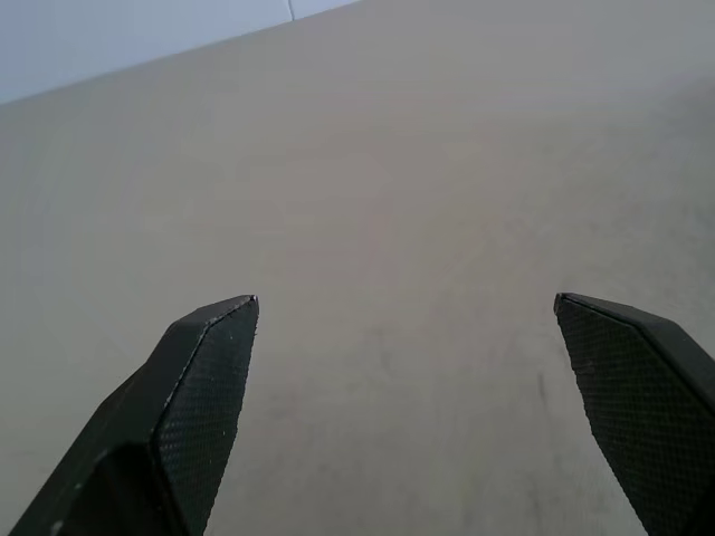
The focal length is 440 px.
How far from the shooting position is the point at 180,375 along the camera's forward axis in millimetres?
64

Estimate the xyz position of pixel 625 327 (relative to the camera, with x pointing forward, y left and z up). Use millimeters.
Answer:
(76, -46, -10)

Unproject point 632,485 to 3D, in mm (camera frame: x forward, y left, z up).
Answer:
(74, -46, -37)

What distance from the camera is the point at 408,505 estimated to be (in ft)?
0.416

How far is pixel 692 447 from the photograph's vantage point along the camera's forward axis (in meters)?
0.061

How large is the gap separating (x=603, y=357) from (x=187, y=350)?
7.5 cm

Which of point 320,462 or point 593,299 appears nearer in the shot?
point 593,299

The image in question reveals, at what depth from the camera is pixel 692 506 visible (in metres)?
0.061

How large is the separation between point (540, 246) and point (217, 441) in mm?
168

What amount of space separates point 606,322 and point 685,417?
22 millimetres

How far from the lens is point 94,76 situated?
0.535 meters

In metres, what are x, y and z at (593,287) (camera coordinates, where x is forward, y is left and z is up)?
(0.177, -0.094, -0.007)

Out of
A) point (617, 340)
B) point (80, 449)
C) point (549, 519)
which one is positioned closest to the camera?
point (80, 449)

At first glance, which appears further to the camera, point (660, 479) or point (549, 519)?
point (549, 519)

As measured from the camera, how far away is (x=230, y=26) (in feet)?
1.795

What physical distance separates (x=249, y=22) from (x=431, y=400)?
56.3 cm

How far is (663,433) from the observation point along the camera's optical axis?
0.219ft

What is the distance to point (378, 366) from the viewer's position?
6.51 inches

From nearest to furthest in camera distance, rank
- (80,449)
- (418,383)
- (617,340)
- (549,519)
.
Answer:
1. (80,449)
2. (617,340)
3. (549,519)
4. (418,383)

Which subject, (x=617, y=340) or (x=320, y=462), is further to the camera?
(x=320, y=462)

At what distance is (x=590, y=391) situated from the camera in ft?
0.291

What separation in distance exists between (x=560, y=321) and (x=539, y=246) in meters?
0.108
